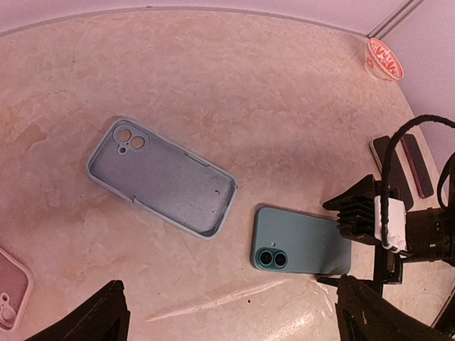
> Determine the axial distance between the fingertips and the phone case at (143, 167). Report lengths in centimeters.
Estimated 16.4cm.
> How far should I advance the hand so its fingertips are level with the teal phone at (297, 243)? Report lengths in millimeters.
Around 150mm forward.
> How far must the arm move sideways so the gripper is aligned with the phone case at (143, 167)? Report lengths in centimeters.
Close to 8.8cm left.
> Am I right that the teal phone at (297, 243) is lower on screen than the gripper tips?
No.
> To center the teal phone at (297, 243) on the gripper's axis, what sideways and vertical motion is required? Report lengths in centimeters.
It's 8.0cm right and 11.1cm down.
